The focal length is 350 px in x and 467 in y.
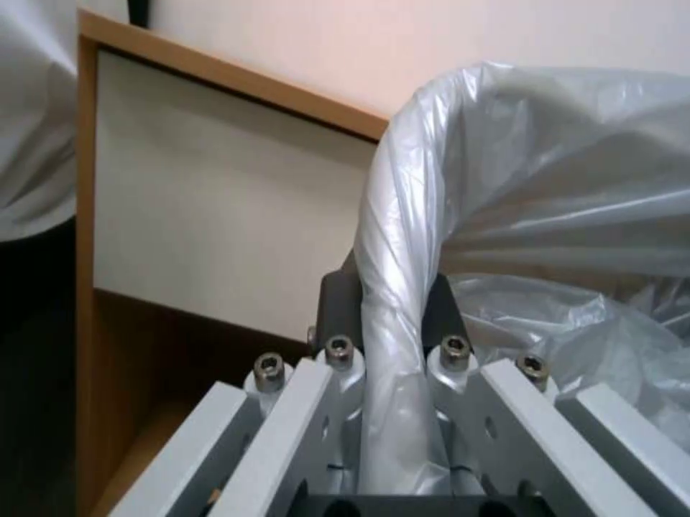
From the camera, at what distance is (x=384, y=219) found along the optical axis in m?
0.117

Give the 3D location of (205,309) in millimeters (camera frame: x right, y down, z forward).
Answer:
(-118, 33, 295)

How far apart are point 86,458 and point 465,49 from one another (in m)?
0.637

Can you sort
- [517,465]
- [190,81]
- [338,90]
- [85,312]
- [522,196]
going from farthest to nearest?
[338,90], [85,312], [190,81], [522,196], [517,465]

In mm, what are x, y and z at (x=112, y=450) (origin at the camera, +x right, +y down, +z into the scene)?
(-260, 163, 388)

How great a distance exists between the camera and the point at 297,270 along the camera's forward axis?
11.51 inches

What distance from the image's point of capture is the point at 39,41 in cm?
28.1

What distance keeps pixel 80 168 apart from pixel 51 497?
362 mm

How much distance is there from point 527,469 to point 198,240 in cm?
26.4

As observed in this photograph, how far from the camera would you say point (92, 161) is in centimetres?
26.2

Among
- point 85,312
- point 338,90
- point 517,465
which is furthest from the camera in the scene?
point 338,90

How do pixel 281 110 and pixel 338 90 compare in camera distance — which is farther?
pixel 338 90

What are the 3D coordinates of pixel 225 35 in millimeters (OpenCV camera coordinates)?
(-185, -254, 538)

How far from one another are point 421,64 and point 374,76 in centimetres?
7.8

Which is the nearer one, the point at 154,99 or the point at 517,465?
the point at 517,465

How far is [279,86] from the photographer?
240mm

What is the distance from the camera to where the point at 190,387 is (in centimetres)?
53.8

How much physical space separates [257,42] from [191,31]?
3.91 inches

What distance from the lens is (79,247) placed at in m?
0.278

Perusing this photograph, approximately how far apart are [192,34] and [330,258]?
0.416m

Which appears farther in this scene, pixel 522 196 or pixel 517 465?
pixel 522 196

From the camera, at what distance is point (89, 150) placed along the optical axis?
0.855 feet

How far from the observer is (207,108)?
0.844 ft
